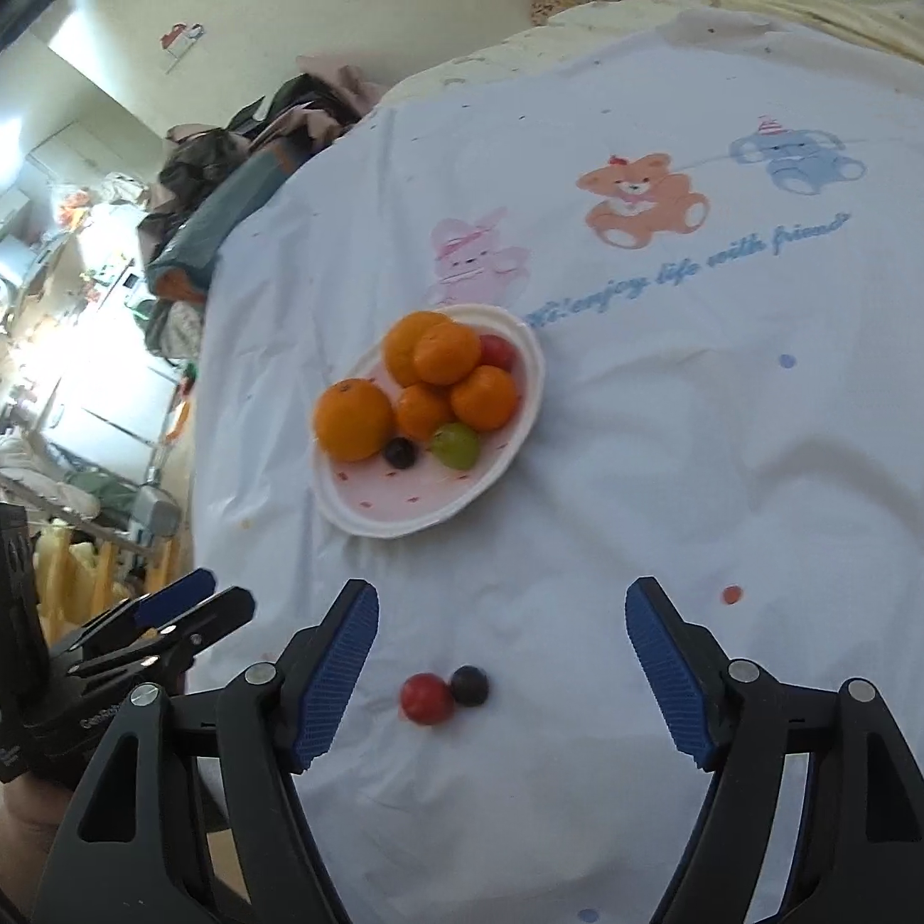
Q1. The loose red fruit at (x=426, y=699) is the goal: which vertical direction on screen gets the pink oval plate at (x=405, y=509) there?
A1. down

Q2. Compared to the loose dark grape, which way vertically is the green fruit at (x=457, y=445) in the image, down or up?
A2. up

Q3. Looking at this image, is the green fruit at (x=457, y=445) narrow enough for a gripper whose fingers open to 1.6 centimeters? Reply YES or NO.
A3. NO

